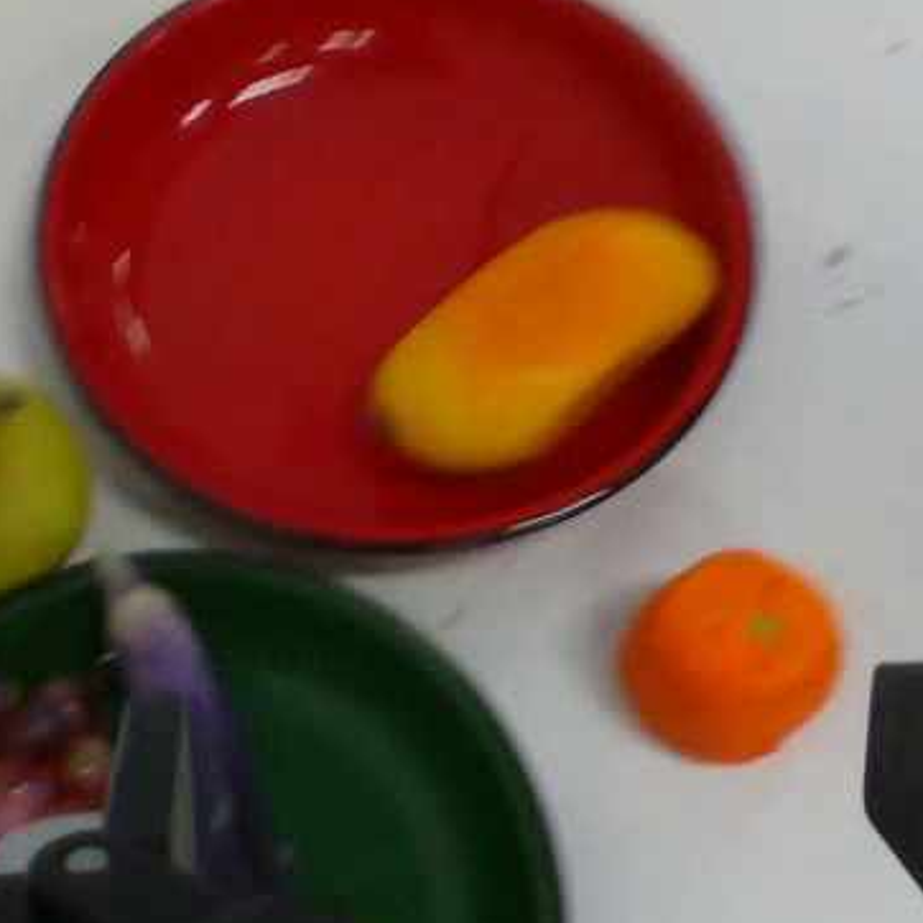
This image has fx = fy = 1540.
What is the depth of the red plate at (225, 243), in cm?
50.0
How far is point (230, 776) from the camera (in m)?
0.45
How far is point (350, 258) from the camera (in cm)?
54.1
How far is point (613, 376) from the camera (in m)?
0.49
